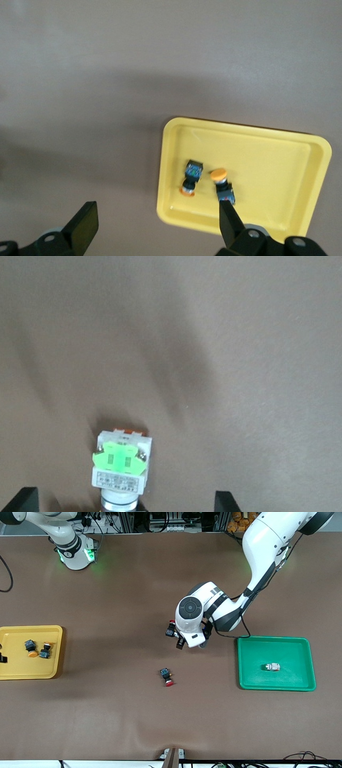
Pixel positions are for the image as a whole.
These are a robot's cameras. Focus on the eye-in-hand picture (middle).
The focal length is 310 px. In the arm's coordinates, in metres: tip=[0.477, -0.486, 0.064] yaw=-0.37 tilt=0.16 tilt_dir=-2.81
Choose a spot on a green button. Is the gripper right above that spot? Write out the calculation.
Green button: pixel (121, 473)
Where the gripper would land: (138, 474)
Gap right in the image ≈ -0.013 m
Gap up in the image ≈ 0.000 m
Image right, in the arm's axes = (cos(yaw), sin(yaw)) = (cos(-0.37), sin(-0.37)) = (0.932, -0.362)
Image up, in the arm's axes = (-sin(yaw), cos(yaw)) = (0.362, 0.932)
Move = gap right · image right + gap up · image up = -0.013 · (0.932, -0.362) + 0.000 · (0.362, 0.932) = (-0.012, 0.005) m
New position = tip + move = (0.477, -0.486) + (-0.012, 0.005) = (0.465, -0.481) m
Distance to move = √((-0.012)² + 0.005²) = 0.013 m
Lined up (within 0.02 m)? 0.013 < 0.02, so yes
